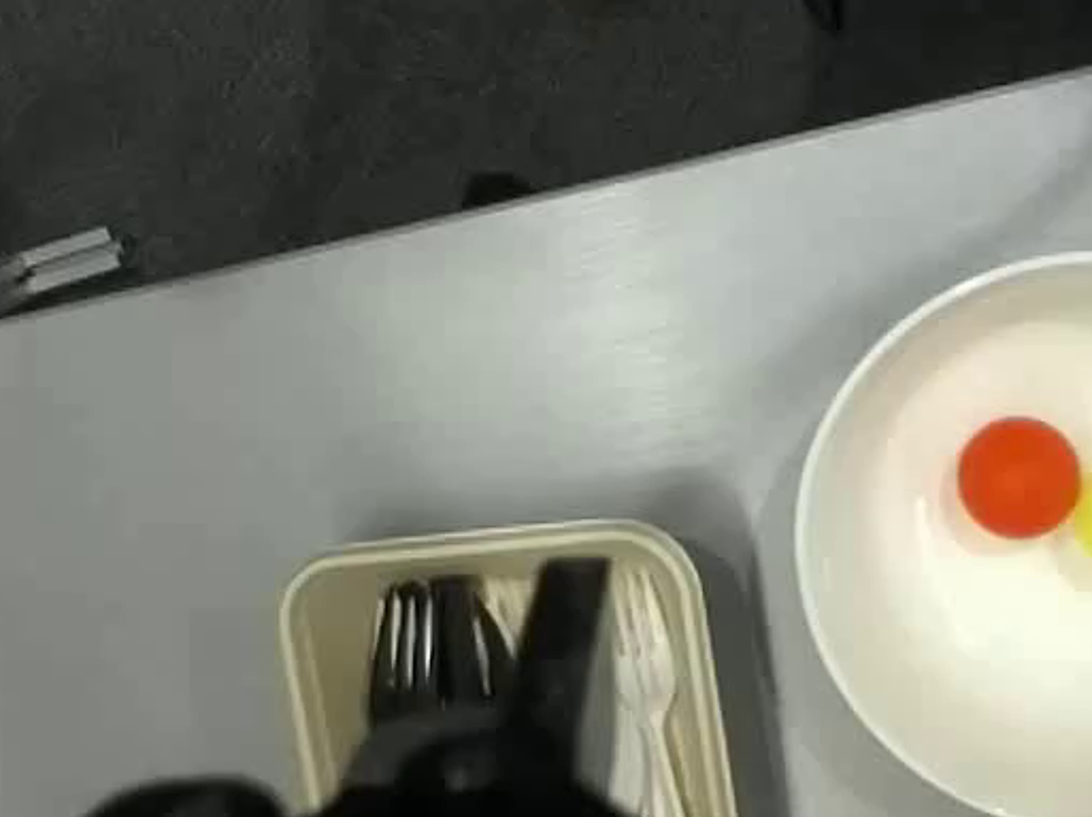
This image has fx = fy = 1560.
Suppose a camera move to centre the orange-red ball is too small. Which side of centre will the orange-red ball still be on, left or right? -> Right
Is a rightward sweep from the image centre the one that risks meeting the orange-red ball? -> Yes
